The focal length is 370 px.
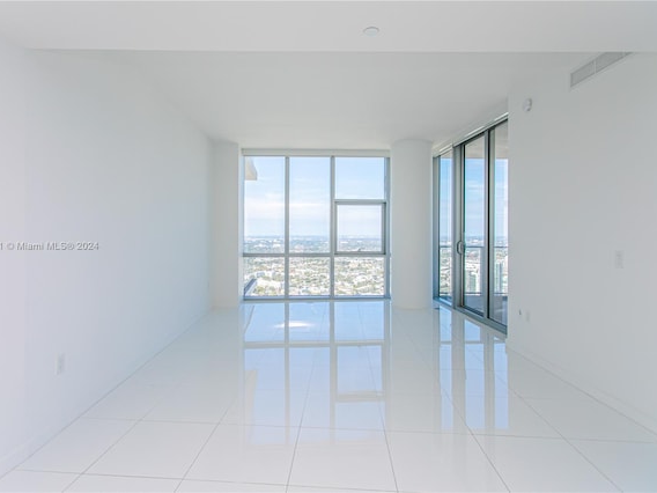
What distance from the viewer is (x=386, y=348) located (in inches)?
162

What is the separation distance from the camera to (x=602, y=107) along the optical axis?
9.37ft

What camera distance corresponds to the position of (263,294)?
7.23 meters

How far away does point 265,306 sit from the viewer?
6558 mm

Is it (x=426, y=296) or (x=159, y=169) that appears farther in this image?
(x=426, y=296)

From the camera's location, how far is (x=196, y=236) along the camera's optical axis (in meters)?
5.30

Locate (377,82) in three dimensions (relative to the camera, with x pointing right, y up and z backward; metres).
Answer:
(0.49, 1.63, -3.75)

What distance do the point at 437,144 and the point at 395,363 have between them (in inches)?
169

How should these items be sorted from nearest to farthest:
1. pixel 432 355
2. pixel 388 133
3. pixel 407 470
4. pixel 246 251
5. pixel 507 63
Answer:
pixel 407 470
pixel 507 63
pixel 432 355
pixel 388 133
pixel 246 251

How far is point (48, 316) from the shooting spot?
7.32 feet

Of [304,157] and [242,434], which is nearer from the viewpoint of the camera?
[242,434]

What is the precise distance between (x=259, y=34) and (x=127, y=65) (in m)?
1.85

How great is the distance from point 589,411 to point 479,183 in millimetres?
3517

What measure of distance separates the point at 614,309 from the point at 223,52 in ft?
11.5

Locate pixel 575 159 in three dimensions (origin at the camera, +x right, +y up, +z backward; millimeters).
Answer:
(2039, 721, -3139)

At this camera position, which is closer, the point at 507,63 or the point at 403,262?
the point at 507,63

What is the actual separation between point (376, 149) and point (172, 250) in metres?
4.16

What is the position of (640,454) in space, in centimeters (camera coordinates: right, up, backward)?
(178, -118, -217)

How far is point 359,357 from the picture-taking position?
3836mm

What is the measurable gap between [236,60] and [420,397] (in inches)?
120

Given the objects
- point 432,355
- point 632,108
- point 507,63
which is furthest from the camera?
point 432,355

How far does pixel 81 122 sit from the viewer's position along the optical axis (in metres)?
2.56

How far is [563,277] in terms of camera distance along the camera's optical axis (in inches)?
130
